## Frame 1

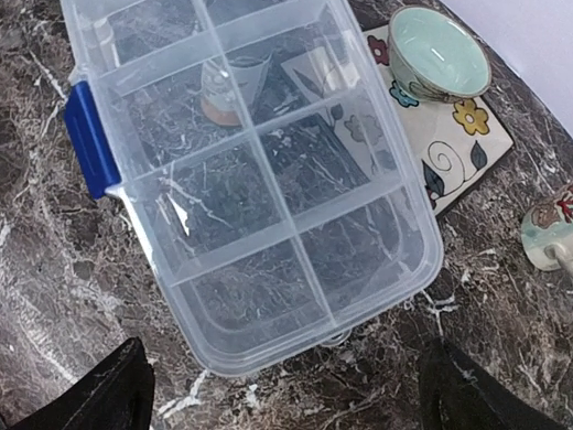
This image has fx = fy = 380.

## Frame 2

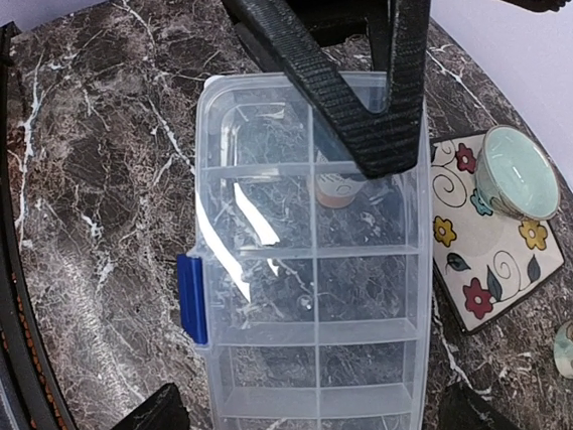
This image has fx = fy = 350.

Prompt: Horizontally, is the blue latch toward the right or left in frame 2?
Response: left

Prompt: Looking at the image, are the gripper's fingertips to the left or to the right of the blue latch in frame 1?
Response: right

